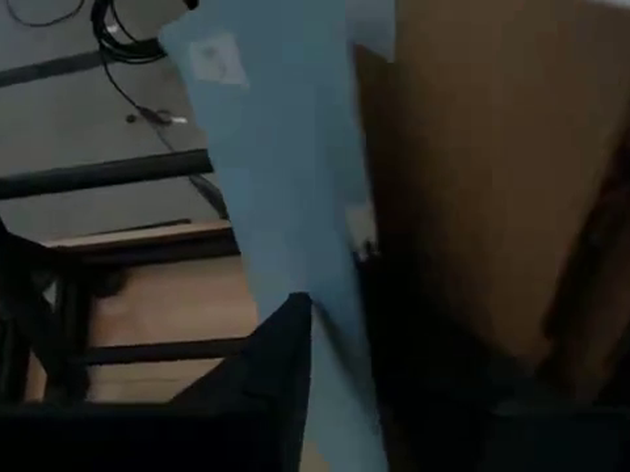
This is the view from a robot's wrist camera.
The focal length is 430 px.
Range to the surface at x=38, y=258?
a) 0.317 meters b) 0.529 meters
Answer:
a
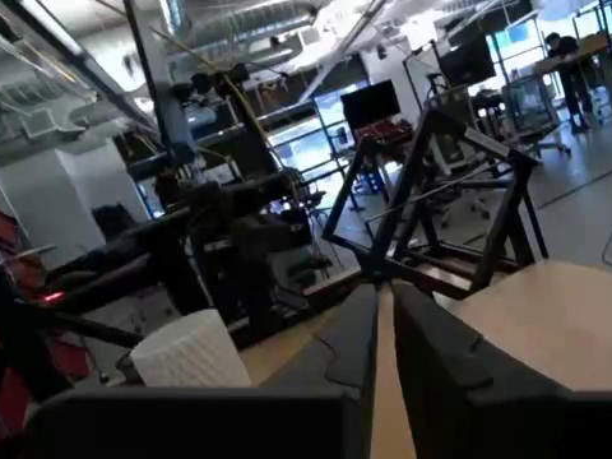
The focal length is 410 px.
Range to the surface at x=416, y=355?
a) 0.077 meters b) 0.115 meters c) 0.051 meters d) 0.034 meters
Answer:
a
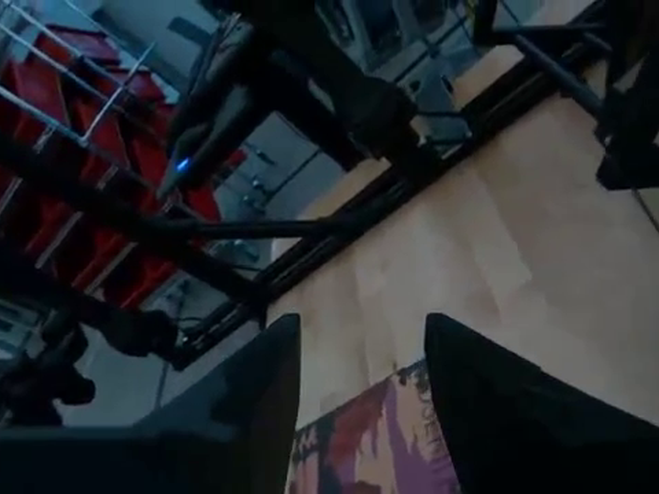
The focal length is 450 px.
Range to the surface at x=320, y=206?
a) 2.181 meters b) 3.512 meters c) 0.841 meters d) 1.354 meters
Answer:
c
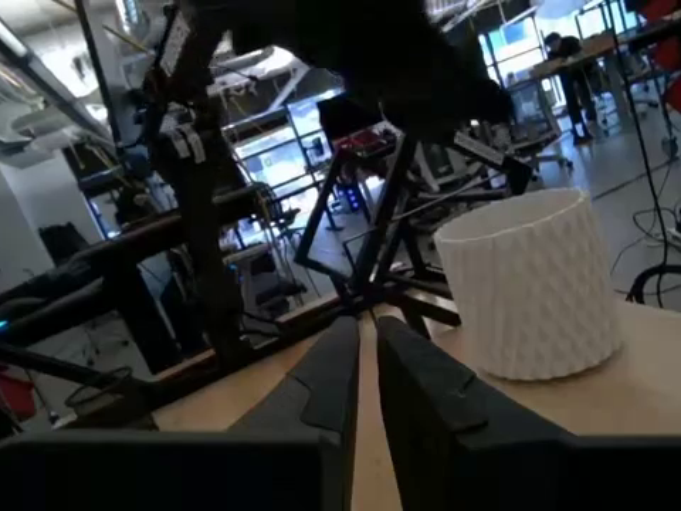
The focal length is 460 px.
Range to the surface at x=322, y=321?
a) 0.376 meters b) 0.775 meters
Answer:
b
